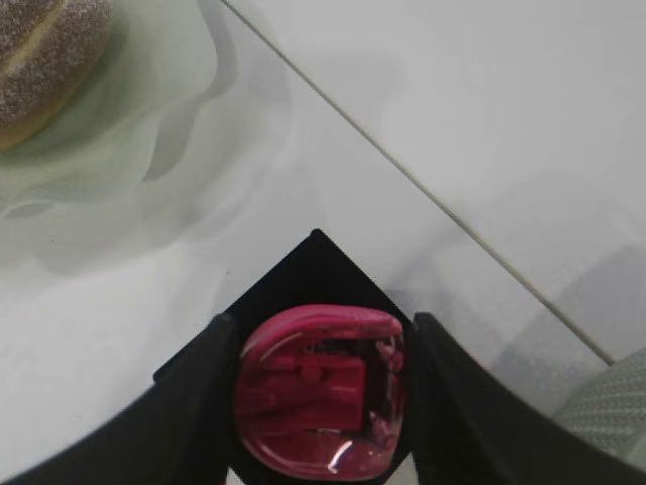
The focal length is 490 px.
> Find which of the pen holder near (314,268) and the pencil sharpener near (322,389) lies farther from the camera.
The pen holder.
> Depth to point (506,438), please.
0.069 metres.
> At what distance from the camera does point (109,34) appear?
0.306 metres.
> Need the closer of point (524,344) and point (496,384) to the camera.
Point (496,384).
> Taking point (62,165) as the reference, how far behind it is point (367,21) in depth?
0.068 metres.
> Distance of point (265,415) from the lens?
0.113 metres.
> Estimate the true distance between the pen holder near (314,268) and the pencil sharpener near (322,389).
0.059 metres.
